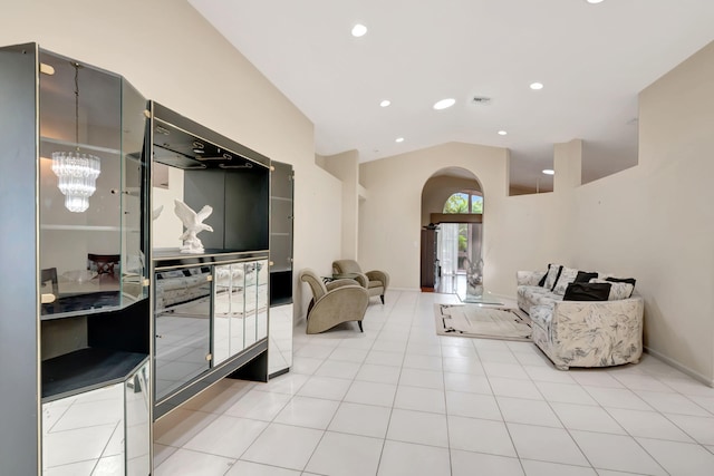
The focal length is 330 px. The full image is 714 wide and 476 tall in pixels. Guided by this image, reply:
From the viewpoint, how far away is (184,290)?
6.80 ft

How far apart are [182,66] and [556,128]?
19.7ft

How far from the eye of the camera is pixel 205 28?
2.81 m

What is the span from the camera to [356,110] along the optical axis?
5129 mm

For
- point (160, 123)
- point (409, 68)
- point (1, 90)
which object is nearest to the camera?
point (1, 90)

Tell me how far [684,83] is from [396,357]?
4.34 m

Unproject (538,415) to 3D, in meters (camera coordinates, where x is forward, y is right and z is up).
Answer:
(2.57, 1.42, -1.39)

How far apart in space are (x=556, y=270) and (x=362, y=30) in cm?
516

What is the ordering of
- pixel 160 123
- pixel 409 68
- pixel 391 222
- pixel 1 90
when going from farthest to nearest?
1. pixel 391 222
2. pixel 409 68
3. pixel 160 123
4. pixel 1 90

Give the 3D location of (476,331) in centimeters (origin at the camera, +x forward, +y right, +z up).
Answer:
(488, 178, -139)

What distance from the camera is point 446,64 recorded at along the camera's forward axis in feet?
13.1

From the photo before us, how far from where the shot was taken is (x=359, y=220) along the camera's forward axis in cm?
886

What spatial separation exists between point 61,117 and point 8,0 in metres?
0.75

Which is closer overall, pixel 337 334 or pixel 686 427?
pixel 686 427

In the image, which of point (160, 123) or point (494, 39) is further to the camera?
point (494, 39)

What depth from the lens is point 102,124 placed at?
149 cm

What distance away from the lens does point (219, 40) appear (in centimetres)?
298

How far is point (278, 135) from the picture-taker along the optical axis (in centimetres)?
423

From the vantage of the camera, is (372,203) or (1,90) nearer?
(1,90)

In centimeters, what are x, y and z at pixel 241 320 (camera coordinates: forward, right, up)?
(264, -93, -67)

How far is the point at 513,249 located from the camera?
7480 mm

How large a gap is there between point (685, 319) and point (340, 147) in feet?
19.2

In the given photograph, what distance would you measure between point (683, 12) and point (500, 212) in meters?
5.09
